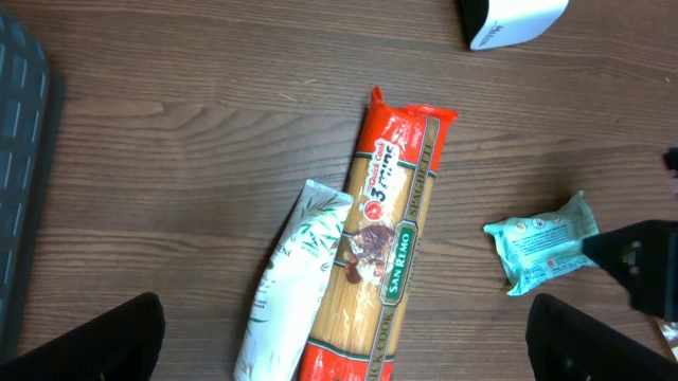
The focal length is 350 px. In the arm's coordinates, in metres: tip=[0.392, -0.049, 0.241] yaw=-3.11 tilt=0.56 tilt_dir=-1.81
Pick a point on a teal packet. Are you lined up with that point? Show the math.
Teal packet: at (537, 241)
Where the gripper would land: (299, 249)
Error right in the picture ≈ 0.244 m
Error up in the picture ≈ 0.003 m
Picture right, in the arm's axes = (cos(yaw), sin(yaw)) = (cos(-3.11), sin(-3.11)) = (-1.000, -0.032)
Picture up, in the arm's axes = (-sin(yaw), cos(yaw)) = (0.032, -1.000)
Move = error right × picture right + error up × picture up = 0.244 × (-1.000, -0.032) + 0.003 × (0.032, -1.000) = (-0.244, -0.011) m
Target = tip + move = (0.392, -0.049) + (-0.244, -0.011) = (0.148, -0.060) m
Distance to move = √((-0.244)² + (-0.011)²) = 0.244 m
Lined up (within 0.02 m)? 0.244 ≥ 0.02, so no
